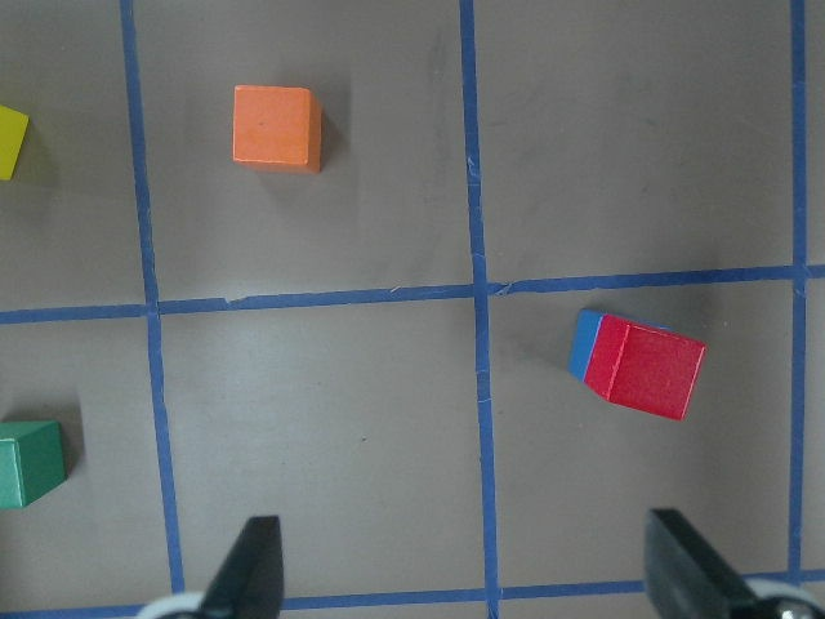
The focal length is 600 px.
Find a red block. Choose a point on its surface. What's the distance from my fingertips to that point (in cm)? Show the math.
Where the fingertips would meet: at (460, 529), depth ~ 16.0 cm
Red block: at (642, 368), depth ~ 35.7 cm
Forward = object depth - fingertip depth = 35.7 - 16.0 = 19.7 cm
Right of the fingertips ~ 12.2 cm
Down from the fingertips ~ -2.2 cm
Total distance = sqrt(forward**2 + right**2 + down**2) = sqrt(19.7**2 + 12.2**2 + (-2.2)**2) = 23.3 cm
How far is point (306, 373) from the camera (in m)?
0.45
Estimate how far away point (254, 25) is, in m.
0.43
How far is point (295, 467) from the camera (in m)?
0.46
